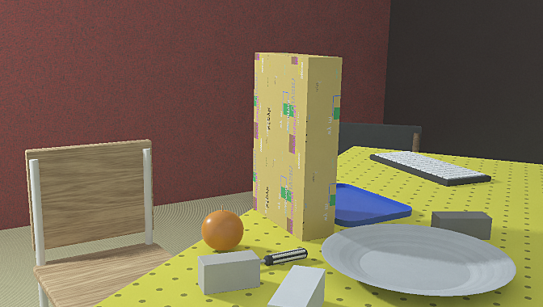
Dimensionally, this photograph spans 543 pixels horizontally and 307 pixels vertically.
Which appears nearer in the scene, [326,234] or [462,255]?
[462,255]

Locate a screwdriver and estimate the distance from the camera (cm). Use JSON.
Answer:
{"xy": [284, 257], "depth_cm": 80.1}

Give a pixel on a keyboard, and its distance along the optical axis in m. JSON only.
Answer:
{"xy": [430, 168], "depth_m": 1.347}

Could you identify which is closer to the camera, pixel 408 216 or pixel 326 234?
pixel 326 234

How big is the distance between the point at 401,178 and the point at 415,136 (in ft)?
4.088

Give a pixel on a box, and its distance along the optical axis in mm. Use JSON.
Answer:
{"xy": [229, 271], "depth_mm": 709}

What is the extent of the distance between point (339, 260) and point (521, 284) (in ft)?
0.798

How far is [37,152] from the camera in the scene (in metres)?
1.842

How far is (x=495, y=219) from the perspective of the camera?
1.026 meters

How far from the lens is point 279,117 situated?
3.074 feet

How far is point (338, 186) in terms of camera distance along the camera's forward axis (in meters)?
1.213

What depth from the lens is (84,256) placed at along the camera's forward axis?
1984 mm

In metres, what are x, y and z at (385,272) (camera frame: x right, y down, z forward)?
(0.156, 0.163, 0.772)

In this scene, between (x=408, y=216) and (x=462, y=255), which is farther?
(x=408, y=216)

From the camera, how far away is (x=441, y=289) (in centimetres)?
72.2

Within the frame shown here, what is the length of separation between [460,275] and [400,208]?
1.023 ft

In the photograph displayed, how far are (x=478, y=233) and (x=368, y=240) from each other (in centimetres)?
19.0

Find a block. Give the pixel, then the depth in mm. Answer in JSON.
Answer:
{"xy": [296, 305], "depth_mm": 591}

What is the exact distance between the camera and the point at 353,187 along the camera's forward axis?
46.94 inches

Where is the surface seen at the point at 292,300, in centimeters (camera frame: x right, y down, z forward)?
(2.3, 15.7, 60.2)

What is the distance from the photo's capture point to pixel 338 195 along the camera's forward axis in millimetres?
1154
